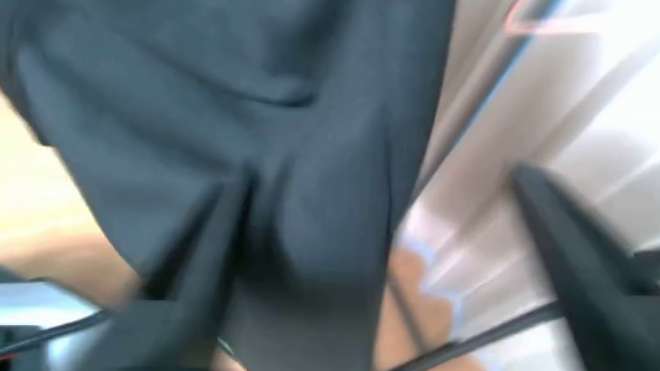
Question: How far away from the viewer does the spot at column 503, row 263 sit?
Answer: The range from the camera to the spot at column 503, row 263 is 97.6 cm.

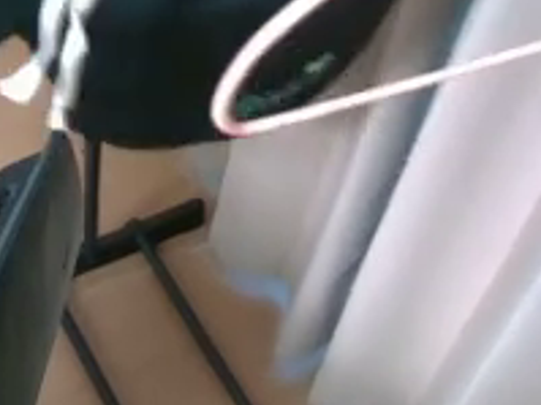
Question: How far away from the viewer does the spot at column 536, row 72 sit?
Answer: The range from the camera to the spot at column 536, row 72 is 73.8 cm.

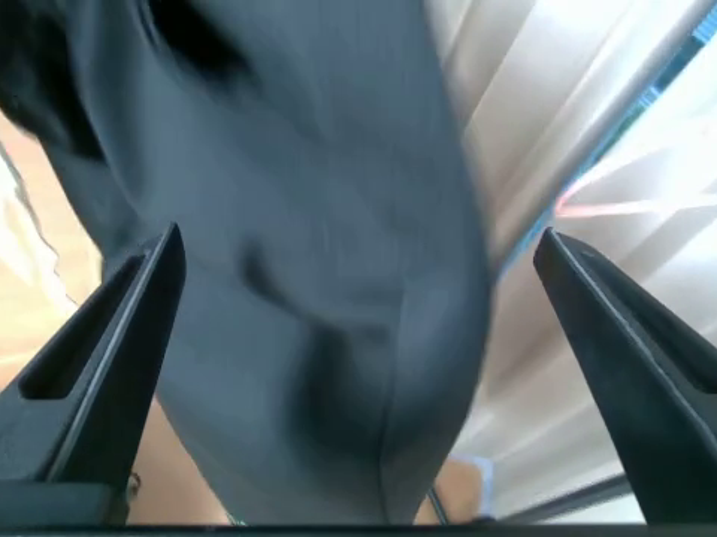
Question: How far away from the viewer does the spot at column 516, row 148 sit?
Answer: The range from the camera to the spot at column 516, row 148 is 94.8 cm.

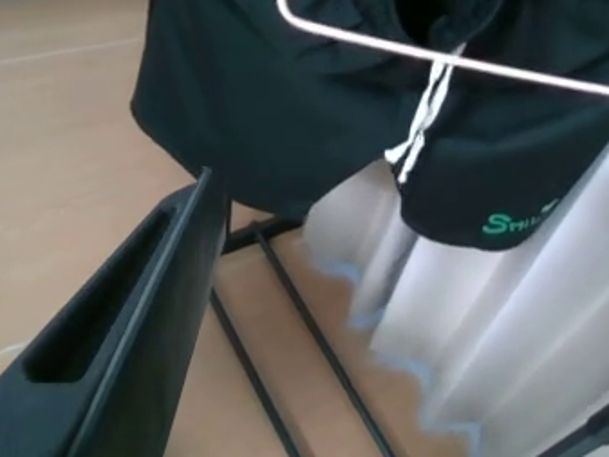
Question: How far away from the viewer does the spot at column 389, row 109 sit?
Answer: The range from the camera to the spot at column 389, row 109 is 63.0 cm.

